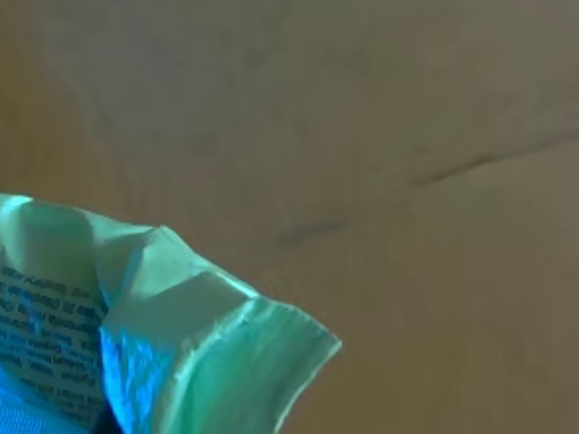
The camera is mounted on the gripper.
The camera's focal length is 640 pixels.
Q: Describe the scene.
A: A crumpled, pale green packet with small printed text and some blue areas sits at the lower left. Behind it is a plain brownish surface with a few dark marks, and the image is somewhat blurry.
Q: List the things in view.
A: Crumpled green packet, brown surface
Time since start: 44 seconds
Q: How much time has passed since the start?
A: 44 seconds
Q: quick q: the packet at (48, 336) under 50 millimetres from the cam? Return JSON.
A: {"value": false}
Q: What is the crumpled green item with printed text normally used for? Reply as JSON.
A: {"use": "holding and protecting a product"}
